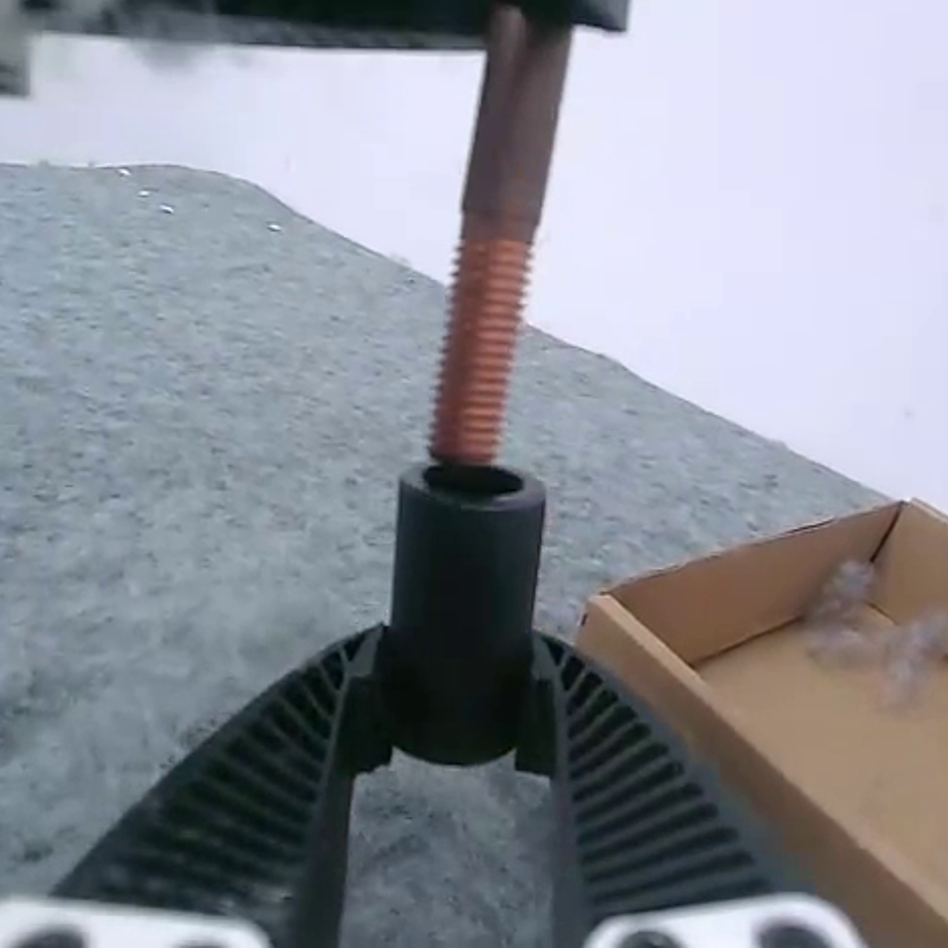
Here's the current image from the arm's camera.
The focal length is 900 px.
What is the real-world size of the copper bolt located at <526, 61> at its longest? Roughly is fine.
roughly 2 in
